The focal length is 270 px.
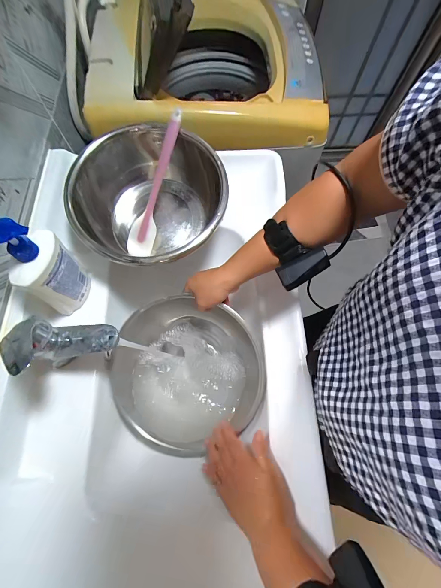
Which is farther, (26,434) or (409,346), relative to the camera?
(26,434)

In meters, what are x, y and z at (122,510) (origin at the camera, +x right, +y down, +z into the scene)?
(-0.147, 0.326, 0.406)

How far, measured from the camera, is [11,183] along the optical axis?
1.475 feet

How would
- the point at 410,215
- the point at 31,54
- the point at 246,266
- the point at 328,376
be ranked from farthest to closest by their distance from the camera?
the point at 31,54
the point at 246,266
the point at 328,376
the point at 410,215

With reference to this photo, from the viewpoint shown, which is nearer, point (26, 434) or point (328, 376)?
point (328, 376)

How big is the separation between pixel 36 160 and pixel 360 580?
754 mm

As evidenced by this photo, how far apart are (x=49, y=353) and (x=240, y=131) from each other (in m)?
0.578

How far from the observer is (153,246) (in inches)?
21.37

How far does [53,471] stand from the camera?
40.1cm

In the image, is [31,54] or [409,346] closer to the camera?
[409,346]

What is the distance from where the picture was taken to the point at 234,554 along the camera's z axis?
39.1 centimetres

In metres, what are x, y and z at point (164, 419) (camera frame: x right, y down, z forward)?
(-0.101, 0.227, 0.487)

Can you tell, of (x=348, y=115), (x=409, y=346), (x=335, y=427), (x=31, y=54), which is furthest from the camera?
(x=348, y=115)

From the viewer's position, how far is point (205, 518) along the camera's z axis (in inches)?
16.55

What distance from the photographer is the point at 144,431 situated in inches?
18.76

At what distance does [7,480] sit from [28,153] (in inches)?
20.90

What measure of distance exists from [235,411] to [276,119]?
607 millimetres

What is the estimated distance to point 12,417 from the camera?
402 mm

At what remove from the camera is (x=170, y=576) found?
0.366m

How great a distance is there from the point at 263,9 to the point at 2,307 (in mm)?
945

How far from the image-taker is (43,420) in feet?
1.390

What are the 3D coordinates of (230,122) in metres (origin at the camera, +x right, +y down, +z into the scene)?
(0.021, -0.370, 0.582)

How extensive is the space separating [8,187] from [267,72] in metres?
0.829
